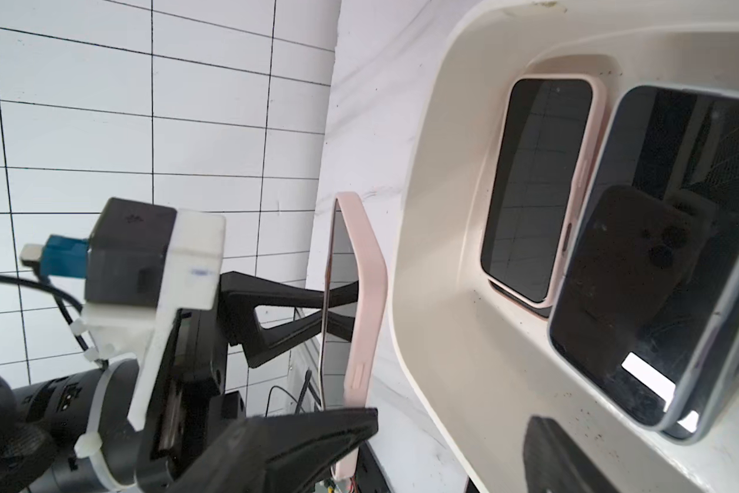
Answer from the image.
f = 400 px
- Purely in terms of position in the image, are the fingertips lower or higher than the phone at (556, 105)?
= lower
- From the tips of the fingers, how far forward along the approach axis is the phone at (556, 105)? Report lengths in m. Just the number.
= 0.212
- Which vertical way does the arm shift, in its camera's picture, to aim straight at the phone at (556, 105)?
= up
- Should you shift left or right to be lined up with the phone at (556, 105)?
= right
